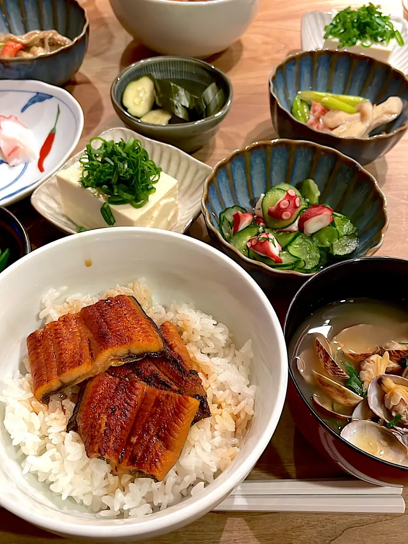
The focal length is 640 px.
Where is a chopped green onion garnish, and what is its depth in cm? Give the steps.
Location: (120, 173)
Opposite edges: (86, 149), (150, 194)
Span in pixels = sqrt((150 - 86)^2 + (194 - 149)^2) = 78 px
Physical span ≈ 5.8 cm
Depth = focal length * physical span / span in pixels = 640 * 5.8 / 78 = 47.6 cm
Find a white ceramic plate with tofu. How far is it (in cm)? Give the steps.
Location: (158, 204)
Opposite edges: (31, 201), (209, 173)
Span in pixels = sqrt((209 - 31)^2 + (201 - 173)^2) = 180 px
Physical span ≈ 14.4 cm
Depth = focal length * physical span / span in pixels = 640 * 14.4 / 180 = 51.2 cm
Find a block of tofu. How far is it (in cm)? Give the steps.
Location: (122, 213)
Opposite edges: (61, 197), (177, 211)
Span in pixels = sqrt((177 - 61)^2 + (211 - 197)^2) = 117 px
Physical span ≈ 8.8 cm
Depth = focal length * physical span / span in pixels = 640 * 8.8 / 117 = 48.1 cm
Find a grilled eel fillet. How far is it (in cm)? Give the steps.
Location: (89, 344)
Opposite edges: (31, 369), (149, 318)
Span in pixels = sqrt((149 - 31)^2 + (369 - 318)^2) = 129 px
Physical span ≈ 7.3 cm
Depth = focal length * physical span / span in pixels = 640 * 7.3 / 129 = 36.2 cm
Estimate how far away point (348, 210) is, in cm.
49.1
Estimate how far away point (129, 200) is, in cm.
46.6
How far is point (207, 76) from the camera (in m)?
0.568
